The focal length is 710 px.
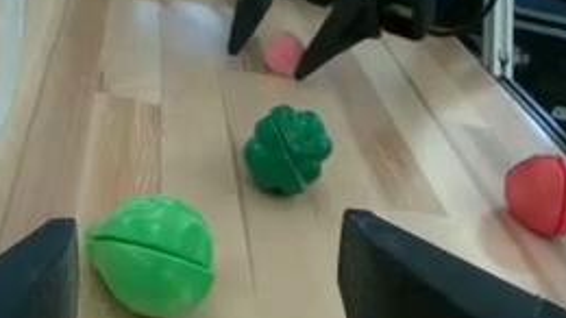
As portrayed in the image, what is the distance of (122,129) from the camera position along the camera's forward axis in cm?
42.2

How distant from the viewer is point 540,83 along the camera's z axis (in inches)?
33.44

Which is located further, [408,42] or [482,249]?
[408,42]

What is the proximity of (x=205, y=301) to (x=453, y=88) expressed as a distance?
39.5 cm

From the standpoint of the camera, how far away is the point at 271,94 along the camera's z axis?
52.9cm

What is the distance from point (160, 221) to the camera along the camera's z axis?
0.944 feet

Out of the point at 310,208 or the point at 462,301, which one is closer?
the point at 462,301

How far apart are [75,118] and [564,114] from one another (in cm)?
63.6

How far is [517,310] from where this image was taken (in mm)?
79

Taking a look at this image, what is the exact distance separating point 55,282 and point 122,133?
1.124 feet

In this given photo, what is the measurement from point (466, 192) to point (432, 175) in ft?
0.08

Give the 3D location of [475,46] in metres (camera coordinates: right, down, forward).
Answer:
(0.192, -0.116, 0.772)

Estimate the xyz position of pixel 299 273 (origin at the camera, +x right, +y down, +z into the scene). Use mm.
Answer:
(6, 57, 363)

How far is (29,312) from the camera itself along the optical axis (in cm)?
7.3

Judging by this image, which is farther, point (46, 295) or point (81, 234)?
point (81, 234)

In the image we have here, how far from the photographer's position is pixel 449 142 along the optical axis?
55.3 cm

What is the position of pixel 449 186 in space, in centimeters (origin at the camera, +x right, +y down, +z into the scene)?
(10.5, 1.7, 49.4)

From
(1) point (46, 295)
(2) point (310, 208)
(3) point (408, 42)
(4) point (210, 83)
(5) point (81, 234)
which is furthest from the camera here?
(3) point (408, 42)

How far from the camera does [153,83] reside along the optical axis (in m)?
0.48

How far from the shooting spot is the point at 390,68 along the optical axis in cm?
64.8

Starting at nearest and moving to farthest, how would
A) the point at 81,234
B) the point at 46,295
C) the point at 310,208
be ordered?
1. the point at 46,295
2. the point at 81,234
3. the point at 310,208

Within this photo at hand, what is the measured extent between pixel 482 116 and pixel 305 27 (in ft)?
0.57

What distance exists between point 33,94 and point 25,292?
0.38 metres
